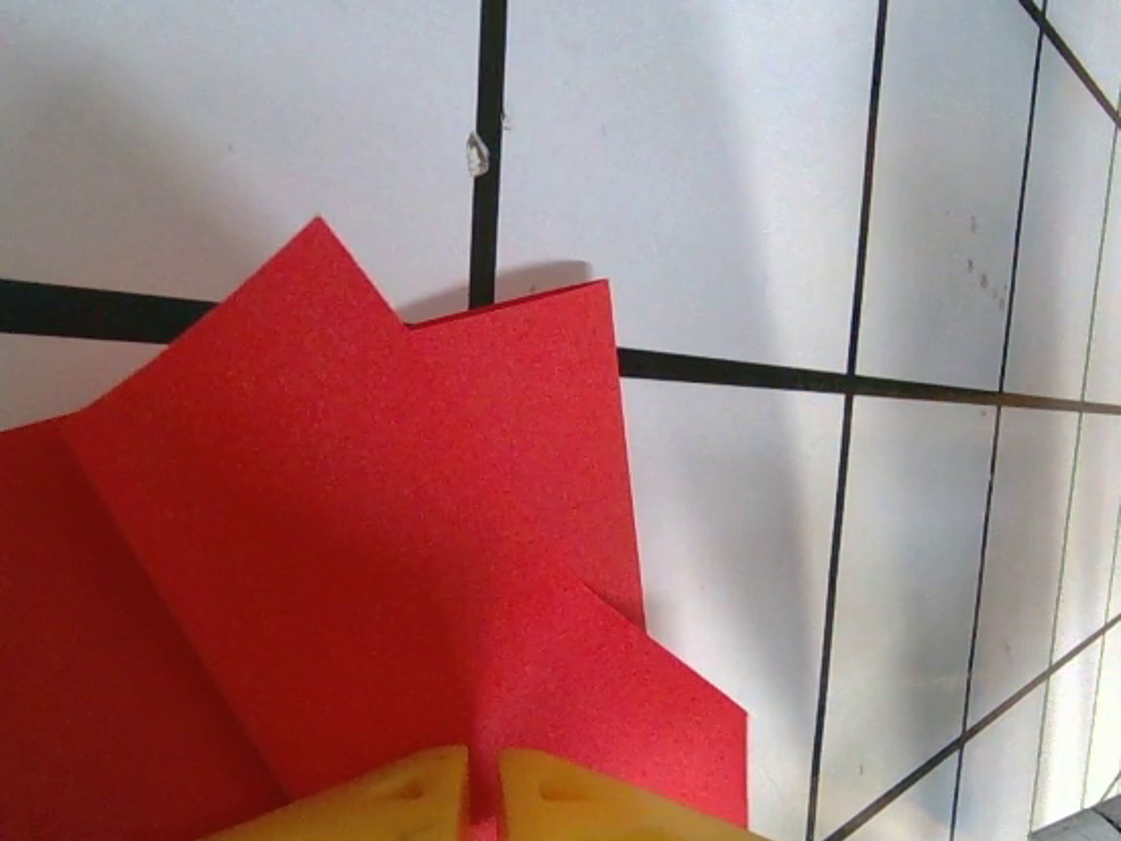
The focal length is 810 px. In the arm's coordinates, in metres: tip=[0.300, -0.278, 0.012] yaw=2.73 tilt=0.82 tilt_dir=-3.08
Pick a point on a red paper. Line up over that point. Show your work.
Red paper: pixel (310, 554)
Going straight down, the gripper lands at: (455, 775)
Offset right in the picture: about -0.022 m
Offset up in the picture: about 0.031 m
Picture right, in the arm's axes = (cos(yaw), sin(yaw)) = (cos(2.73), sin(2.73)) = (-0.916, 0.400)
Picture up, in the arm's axes = (-sin(yaw), cos(yaw)) = (-0.400, -0.916)
Move = offset right * picture right + offset up * picture up = -0.022 * (-0.916, 0.400) + 0.031 * (-0.400, -0.916) = (0.008, -0.037) m
Goal = tip + move = (0.300, -0.278) + (0.008, -0.037) = (0.308, -0.315) m
Length of the move = sqrt(0.008^2 + (-0.037)^2) = 0.038 m
Lined up before moving (within 0.02 m)? 0.038 >= 0.02, so no
